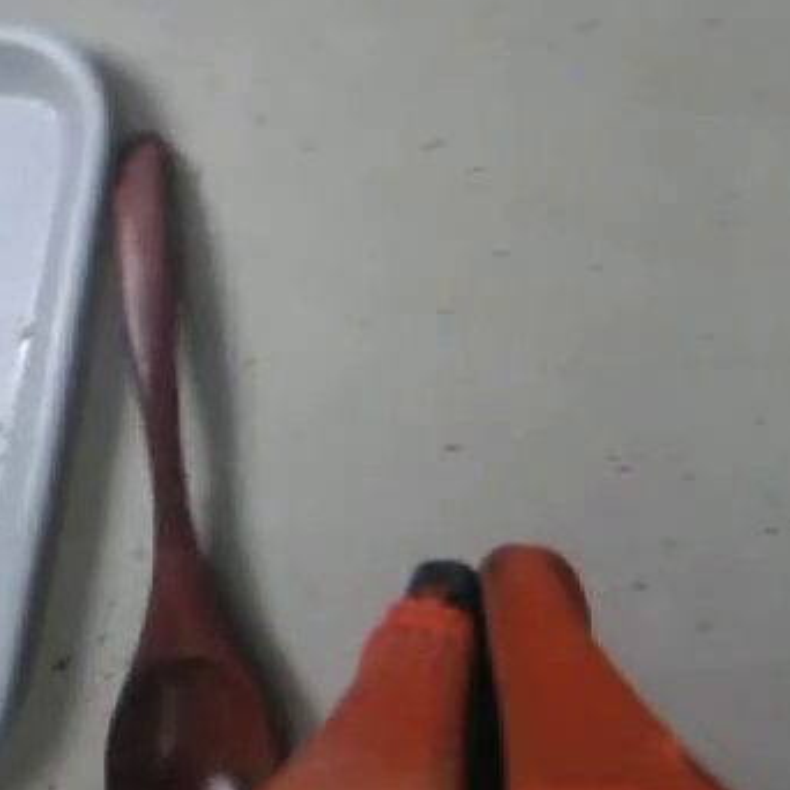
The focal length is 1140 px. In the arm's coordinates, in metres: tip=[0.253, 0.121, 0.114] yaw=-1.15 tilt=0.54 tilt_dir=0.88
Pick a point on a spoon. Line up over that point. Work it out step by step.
Spoon: pixel (174, 622)
Going straight down, the gripper lands at: (620, 567)
Gap right in the image ≈ -0.097 m
Gap up in the image ≈ -0.014 m
Image right, in the arm's axes = (cos(yaw), sin(yaw)) = (cos(-1.15), sin(-1.15)) = (0.408, -0.913)
Image up, in the arm's axes = (-sin(yaw), cos(yaw)) = (0.913, 0.408)
Move = gap right × image right + gap up × image up = -0.097 × (0.408, -0.913) + (-0.014) × (0.913, 0.408) = (-0.052, 0.083) m
Target = tip + move = (0.253, 0.121) + (-0.052, 0.083) = (0.201, 0.204) m
Length of the move = √((-0.052)² + 0.083²) = 0.098 m
Lined up before the move (within 0.02 m)? 0.098 ≥ 0.02, so no
